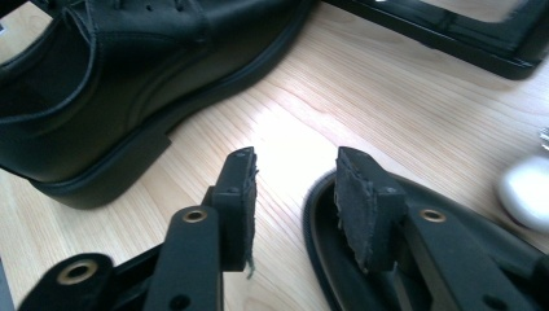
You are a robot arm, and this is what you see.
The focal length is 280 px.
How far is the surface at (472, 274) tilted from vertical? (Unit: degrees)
approximately 50°

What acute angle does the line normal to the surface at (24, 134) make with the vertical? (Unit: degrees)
approximately 78°

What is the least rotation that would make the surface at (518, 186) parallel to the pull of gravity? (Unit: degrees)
approximately 48°

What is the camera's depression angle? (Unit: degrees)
approximately 60°

